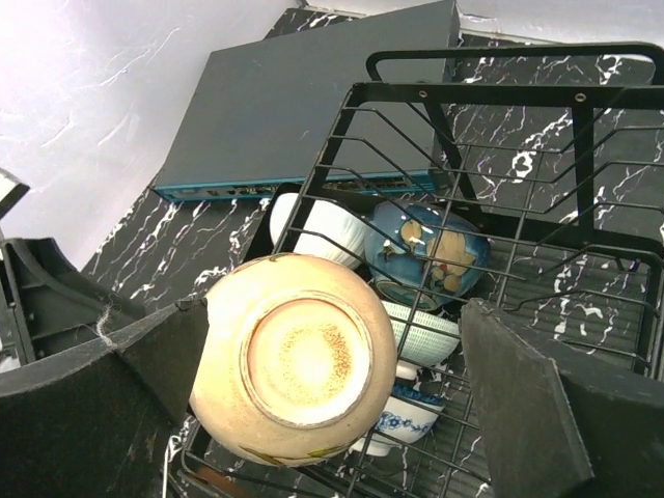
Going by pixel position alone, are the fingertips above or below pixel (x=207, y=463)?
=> above
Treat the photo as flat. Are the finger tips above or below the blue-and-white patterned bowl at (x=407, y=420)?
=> above
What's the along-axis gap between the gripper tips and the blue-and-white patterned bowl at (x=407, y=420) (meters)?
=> 0.044 m
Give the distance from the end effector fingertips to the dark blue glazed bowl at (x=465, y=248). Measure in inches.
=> 10.3 in
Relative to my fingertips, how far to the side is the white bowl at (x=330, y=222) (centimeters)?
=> left: 1.3 cm
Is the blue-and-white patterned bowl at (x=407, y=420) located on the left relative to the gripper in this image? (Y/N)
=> N
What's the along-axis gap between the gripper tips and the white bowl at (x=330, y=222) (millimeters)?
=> 231 mm
